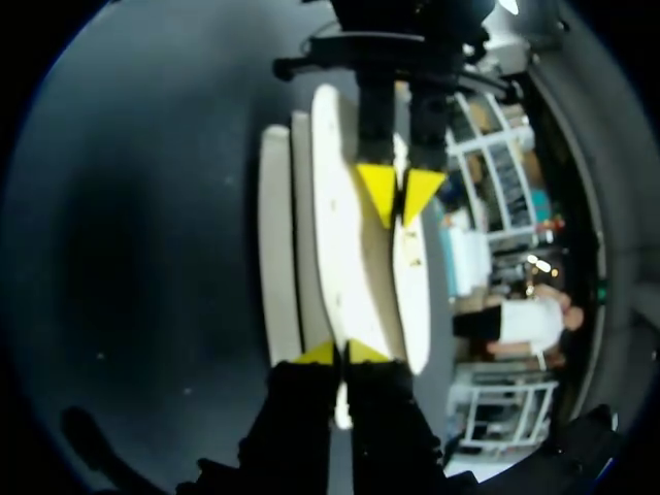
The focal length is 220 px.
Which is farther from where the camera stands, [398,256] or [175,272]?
[398,256]

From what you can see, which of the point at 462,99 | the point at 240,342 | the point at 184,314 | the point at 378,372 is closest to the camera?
the point at 378,372

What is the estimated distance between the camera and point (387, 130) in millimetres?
104

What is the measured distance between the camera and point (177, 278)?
0.313 ft

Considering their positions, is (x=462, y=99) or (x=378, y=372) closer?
(x=378, y=372)

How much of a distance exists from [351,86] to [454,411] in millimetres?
4219

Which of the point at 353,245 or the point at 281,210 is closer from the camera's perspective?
the point at 353,245

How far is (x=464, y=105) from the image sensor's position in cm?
211.2

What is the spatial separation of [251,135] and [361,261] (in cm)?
12.7

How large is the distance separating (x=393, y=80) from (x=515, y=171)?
2835 millimetres

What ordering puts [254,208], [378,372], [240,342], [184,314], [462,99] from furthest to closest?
[462,99] → [254,208] → [240,342] → [184,314] → [378,372]

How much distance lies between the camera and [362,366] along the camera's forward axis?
0.077 m

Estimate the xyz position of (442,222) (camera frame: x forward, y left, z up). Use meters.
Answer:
(1.961, -1.007, 0.332)

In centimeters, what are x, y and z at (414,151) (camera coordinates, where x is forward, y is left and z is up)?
(10.8, -4.2, 5.9)

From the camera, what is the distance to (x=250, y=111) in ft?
0.464

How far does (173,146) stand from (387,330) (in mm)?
183

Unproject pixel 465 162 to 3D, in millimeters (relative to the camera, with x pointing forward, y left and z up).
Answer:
(2205, -1549, 1155)

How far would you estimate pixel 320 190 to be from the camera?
10.1 centimetres

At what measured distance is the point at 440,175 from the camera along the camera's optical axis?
4.35 inches

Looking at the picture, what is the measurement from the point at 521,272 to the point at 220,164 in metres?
4.154

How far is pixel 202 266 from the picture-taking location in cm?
10.8

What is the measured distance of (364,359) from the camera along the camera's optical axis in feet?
0.271

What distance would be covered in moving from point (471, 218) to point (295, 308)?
9.897ft
